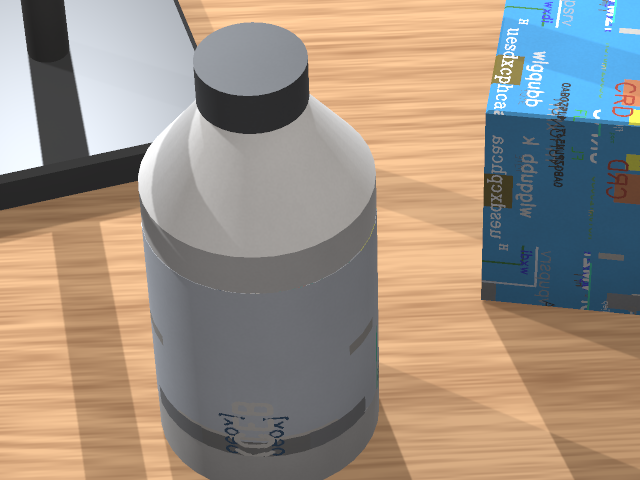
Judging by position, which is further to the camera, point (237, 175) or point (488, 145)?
point (488, 145)

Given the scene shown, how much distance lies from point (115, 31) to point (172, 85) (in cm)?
3.5

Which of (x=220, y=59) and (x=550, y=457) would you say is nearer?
(x=220, y=59)

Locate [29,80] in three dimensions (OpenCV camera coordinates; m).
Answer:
(-0.096, -0.052, 0.868)

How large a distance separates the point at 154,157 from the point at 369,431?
0.368ft

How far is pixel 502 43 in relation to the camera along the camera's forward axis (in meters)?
0.78

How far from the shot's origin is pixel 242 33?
69.4 centimetres

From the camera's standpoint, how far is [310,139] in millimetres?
694

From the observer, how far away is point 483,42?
2.952 feet

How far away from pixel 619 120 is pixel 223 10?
0.21 m

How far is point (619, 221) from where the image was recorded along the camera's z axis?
777 millimetres

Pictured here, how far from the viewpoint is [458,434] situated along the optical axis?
770mm

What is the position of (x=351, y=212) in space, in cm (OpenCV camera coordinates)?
(0.8, -0.7, 70.1)

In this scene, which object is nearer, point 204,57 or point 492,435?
point 204,57

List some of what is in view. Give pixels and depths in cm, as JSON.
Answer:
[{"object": "bottle", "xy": [262, 268], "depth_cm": 69.5}]

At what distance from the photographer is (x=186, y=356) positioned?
2.389 ft

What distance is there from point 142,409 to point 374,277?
0.09m

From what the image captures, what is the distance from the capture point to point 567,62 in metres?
0.77
